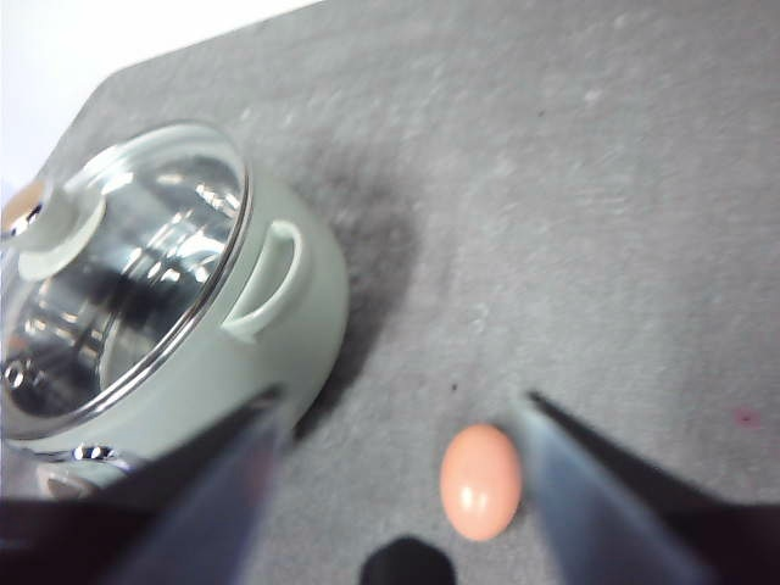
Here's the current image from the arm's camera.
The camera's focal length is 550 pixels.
Input: To stop the lid from being pushed sideways into the brown egg at 480,482, which side of the lid should a stopper go on, right or left, as the camera sees it?
Output: Right
Input: If this photo were printed on thin paper and viewed from the printed side, on which side would the lid be: left or right?
Output: Left
Input: If the pot at 174,283 were slid straight up to the top edge of the photo, would it still be in the right half?
Output: No
Input: Once the photo is flipped left to right, which side of the frame holds the pot at 174,283, left or right?
Output: Right
